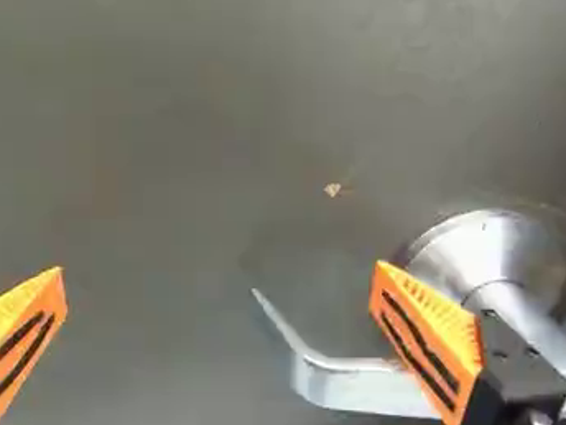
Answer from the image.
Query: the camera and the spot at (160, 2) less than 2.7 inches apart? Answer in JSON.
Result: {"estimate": false}
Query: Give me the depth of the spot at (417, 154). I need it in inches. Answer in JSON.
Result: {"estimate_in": 7.8}
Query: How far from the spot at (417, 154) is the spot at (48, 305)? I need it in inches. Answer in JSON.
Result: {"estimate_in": 7.1}
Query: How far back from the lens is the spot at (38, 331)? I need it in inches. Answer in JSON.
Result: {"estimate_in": 5.8}
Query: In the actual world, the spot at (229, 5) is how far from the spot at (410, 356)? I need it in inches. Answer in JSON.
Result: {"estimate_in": 6.0}
